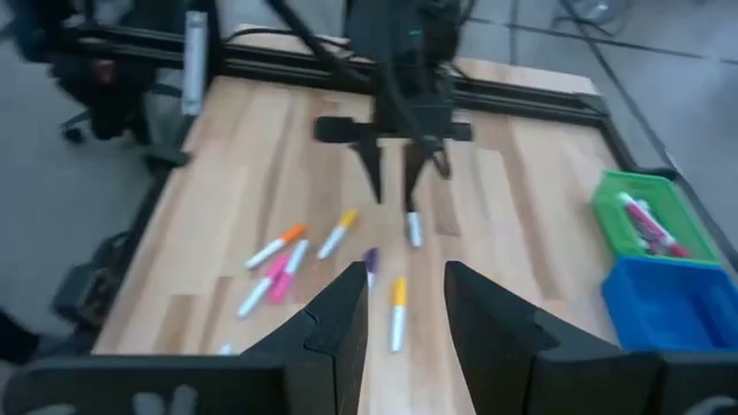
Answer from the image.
> What's the distance to the markers located at x=403, y=311 from the camera position?
43.2 centimetres
> Looking at this wrist-camera photo, should the end effector go up or down to be pointed right at the markers located at x=403, y=311?
down
